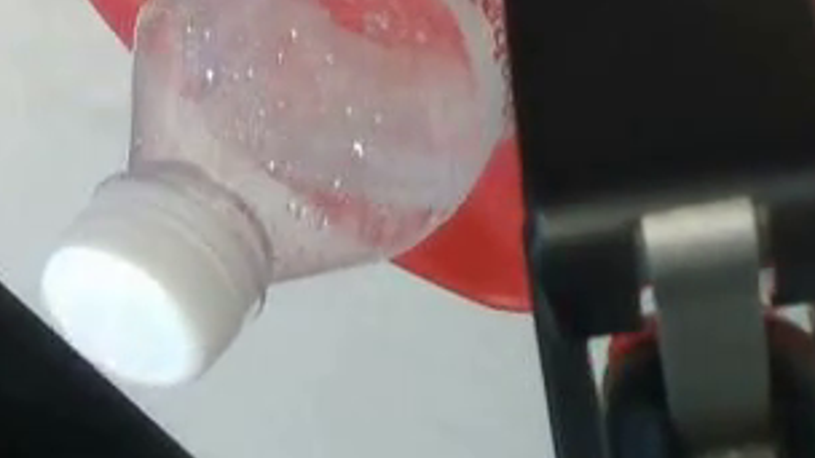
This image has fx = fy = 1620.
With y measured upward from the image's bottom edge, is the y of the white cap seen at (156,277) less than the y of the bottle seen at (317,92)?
yes

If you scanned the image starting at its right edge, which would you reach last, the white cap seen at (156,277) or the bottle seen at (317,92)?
the white cap

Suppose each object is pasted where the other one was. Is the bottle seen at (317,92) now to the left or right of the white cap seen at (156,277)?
left

